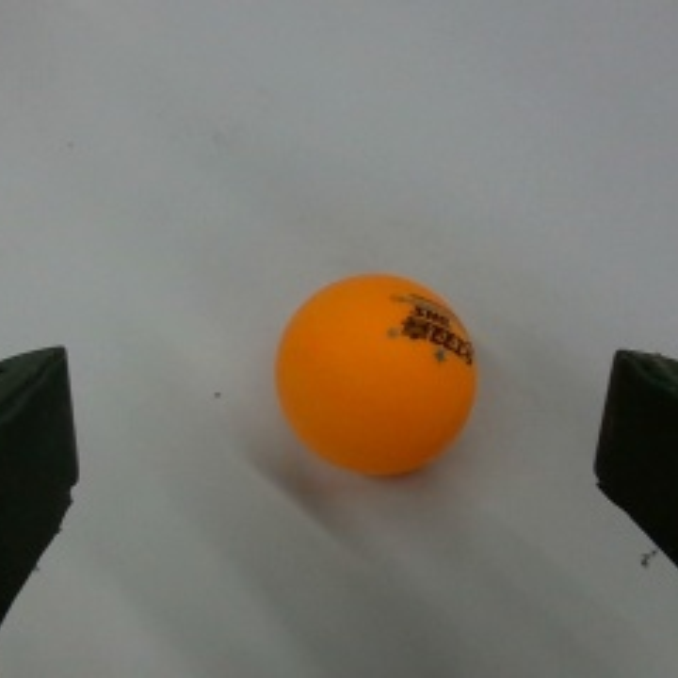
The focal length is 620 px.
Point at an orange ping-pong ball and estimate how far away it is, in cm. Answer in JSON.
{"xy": [377, 374], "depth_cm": 10.5}
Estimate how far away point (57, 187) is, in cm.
16.8
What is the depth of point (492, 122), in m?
0.173
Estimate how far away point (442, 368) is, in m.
0.107
